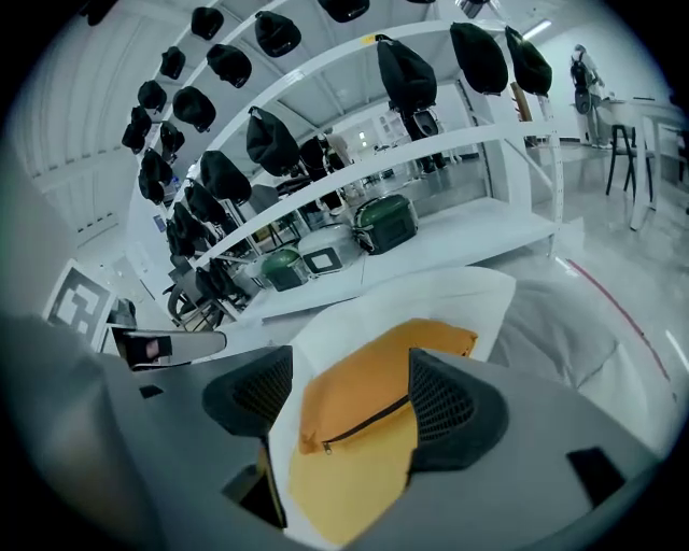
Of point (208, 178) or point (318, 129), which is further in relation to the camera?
point (318, 129)

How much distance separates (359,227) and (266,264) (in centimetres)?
62.1

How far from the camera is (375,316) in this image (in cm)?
50.8

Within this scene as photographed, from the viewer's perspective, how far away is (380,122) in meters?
3.66

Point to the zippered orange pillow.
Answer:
[377, 371]

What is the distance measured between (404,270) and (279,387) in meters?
0.67

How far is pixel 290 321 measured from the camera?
3.369 feet

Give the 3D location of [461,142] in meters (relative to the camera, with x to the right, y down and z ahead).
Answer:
(0.358, -0.397, 0.365)

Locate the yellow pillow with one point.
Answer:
(345, 484)

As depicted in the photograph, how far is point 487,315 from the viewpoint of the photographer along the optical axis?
31.1cm

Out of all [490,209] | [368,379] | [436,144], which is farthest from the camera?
[490,209]

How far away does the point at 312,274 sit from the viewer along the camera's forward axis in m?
1.01

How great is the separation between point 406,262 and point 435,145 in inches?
18.58

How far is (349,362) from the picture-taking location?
1.014 ft

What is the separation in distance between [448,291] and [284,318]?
1002mm

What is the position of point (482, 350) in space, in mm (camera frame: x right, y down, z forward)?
(285, 166, 262)

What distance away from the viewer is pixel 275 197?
5.636ft

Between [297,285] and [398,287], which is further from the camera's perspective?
[297,285]

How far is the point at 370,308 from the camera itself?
0.55 meters
